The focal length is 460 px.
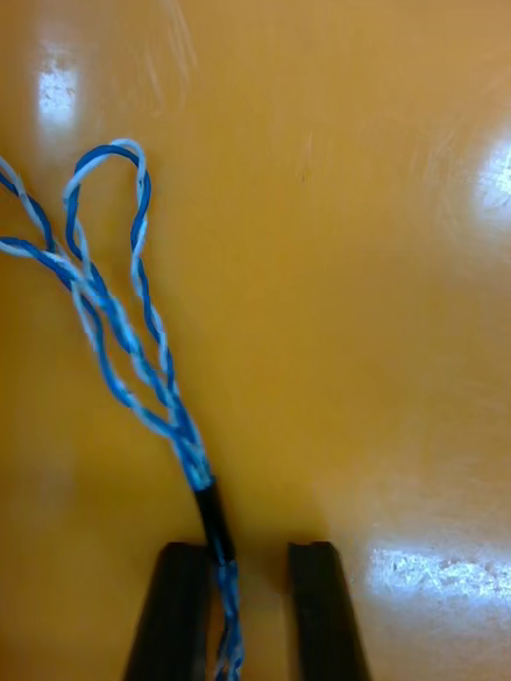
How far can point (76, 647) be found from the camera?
11.0 centimetres

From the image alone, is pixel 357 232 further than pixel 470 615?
No

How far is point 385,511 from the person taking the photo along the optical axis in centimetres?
10.2

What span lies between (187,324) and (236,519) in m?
0.045

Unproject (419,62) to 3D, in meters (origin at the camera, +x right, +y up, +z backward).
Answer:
(0.028, 0.047, -0.076)

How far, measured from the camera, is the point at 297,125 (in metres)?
0.078

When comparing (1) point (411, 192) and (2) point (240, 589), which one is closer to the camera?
(1) point (411, 192)

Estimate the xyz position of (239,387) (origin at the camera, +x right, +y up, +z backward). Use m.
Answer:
(-0.003, -0.009, -0.092)

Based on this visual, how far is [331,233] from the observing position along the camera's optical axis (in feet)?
0.276

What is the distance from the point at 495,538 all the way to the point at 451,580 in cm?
1.4

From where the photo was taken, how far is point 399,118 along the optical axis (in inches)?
3.10

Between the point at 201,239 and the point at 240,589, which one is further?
the point at 240,589

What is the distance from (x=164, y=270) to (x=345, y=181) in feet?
0.119

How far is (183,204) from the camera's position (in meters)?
0.081

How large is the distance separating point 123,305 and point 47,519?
0.051 m

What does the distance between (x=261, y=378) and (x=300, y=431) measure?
0.014 m

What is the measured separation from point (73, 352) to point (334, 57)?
2.78 inches

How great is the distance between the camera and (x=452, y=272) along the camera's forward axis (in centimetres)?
8.7

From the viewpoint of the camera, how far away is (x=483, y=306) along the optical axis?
8.9cm

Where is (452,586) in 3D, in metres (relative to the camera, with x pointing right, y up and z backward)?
(0.046, -0.058, -0.108)

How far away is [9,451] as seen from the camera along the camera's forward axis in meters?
0.094
